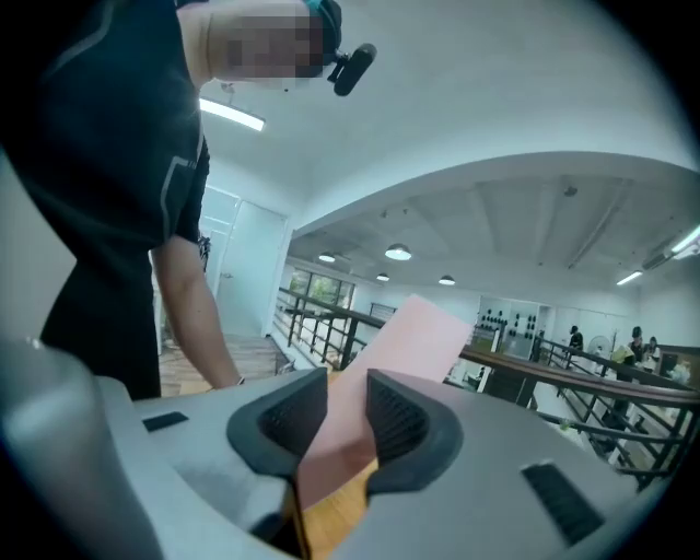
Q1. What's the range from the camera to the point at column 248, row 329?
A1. The camera is 2.70 metres from the point at column 248, row 329.

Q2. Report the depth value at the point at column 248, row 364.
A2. It's about 1.79 metres away.

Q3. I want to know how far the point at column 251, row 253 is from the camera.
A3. About 2.61 metres from the camera.

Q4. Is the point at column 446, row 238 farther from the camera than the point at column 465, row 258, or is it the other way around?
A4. Probably the point at column 465, row 258.

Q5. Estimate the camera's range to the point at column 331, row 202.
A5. That's 2.11 metres.

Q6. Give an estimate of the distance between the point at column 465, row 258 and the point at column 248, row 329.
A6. ~7.08 metres

